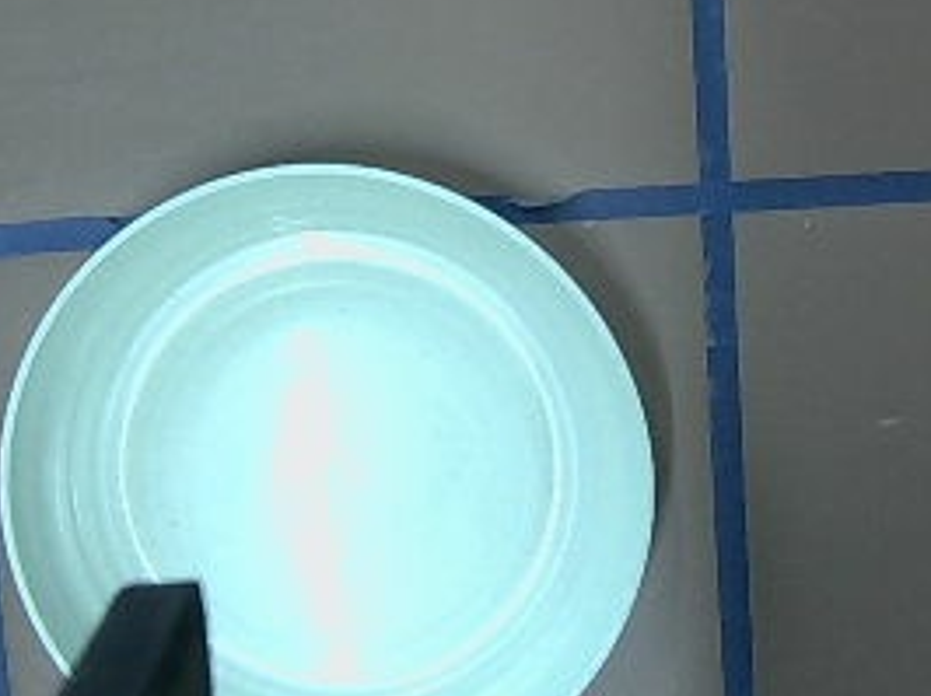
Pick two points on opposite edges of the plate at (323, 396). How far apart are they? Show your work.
Actual span ≈ 19.8 cm
Opposite edges: (72, 283), (594, 677)
Apparent span = sqrt((594 - 72)^2 + (677 - 283)^2) = 654 px
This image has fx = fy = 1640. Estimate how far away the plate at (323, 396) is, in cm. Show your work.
Distance = focal length * actual span / apparent span = 1640 * 19.8 / 654 = 49.7 cm
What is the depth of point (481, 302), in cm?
50.2
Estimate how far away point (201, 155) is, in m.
0.510
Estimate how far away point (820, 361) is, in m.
0.512
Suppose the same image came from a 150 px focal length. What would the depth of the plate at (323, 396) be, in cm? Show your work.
Distance = focal length * actual span / apparent span = 150 * 19.8 / 654 = 4.5 cm
